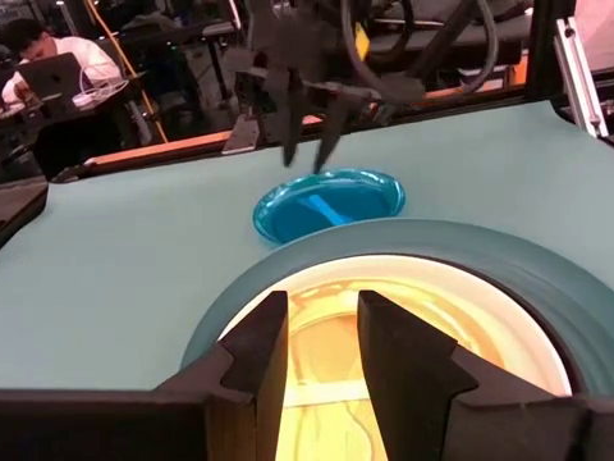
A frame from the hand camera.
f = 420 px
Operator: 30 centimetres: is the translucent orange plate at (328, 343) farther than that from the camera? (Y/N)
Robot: N
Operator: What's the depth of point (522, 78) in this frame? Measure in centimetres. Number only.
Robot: 61.6
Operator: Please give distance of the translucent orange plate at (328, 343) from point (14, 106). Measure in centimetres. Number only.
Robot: 233.1
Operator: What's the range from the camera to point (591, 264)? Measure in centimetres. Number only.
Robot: 31.9
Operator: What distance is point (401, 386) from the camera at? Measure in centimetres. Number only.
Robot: 7.7
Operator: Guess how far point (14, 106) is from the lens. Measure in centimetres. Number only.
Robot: 194.4
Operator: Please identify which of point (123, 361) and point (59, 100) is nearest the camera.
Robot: point (123, 361)
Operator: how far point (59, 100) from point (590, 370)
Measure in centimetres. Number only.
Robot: 220.6
